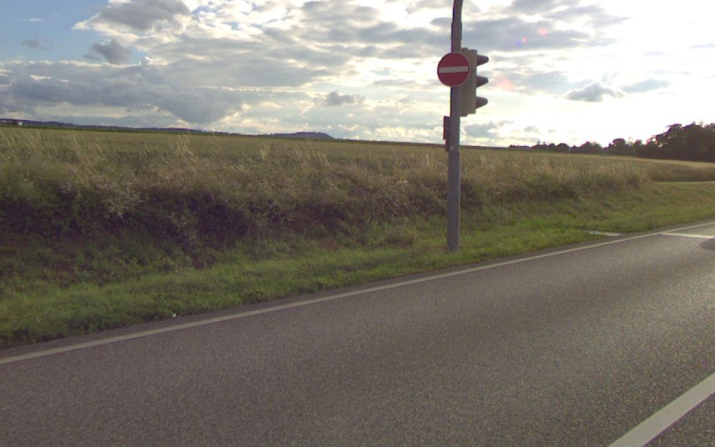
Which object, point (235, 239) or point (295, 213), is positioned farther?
point (295, 213)

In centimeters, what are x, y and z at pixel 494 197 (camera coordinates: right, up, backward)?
(371, 73, -1887)

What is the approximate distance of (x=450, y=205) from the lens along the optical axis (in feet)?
56.1

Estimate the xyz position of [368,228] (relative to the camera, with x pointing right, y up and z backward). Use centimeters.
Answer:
(20, -10, -1426)

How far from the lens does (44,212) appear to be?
30.8 feet

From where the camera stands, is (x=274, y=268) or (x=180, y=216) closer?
(x=274, y=268)

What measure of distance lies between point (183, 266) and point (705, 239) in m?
9.72

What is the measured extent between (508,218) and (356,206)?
544 centimetres

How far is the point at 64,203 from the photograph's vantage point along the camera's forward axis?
9.76 m

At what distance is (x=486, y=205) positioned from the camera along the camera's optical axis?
18.3 m

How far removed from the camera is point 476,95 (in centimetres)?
1185

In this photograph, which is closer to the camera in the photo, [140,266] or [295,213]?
[140,266]

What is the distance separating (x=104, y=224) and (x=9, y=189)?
156cm

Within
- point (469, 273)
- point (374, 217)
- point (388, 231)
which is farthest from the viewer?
point (374, 217)

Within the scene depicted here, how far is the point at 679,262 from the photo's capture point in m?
10.5

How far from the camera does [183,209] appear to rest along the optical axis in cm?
1116

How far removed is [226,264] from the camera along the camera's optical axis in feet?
29.1

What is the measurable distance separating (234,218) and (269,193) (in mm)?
1078

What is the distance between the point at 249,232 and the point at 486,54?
17.0 feet

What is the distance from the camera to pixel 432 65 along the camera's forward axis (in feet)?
38.4

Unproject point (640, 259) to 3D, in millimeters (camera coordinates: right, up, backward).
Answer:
(4159, -487, -10611)

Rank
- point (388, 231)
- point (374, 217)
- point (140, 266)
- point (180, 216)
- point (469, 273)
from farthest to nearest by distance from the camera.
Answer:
point (374, 217) → point (388, 231) → point (180, 216) → point (140, 266) → point (469, 273)

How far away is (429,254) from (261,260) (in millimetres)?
2774
